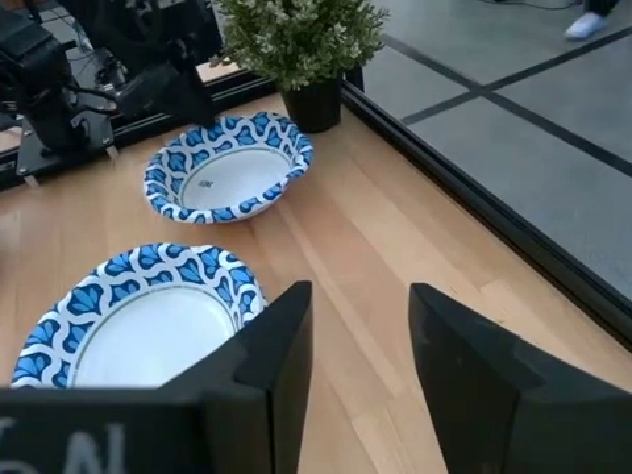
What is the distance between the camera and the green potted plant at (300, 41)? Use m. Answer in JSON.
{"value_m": 0.43}
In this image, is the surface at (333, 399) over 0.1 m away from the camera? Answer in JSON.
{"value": true}
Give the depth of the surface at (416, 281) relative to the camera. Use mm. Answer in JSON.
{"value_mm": 367}
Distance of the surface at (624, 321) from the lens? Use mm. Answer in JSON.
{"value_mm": 297}
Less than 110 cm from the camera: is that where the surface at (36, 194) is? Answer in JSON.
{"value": true}
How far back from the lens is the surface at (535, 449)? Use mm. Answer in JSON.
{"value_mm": 55}
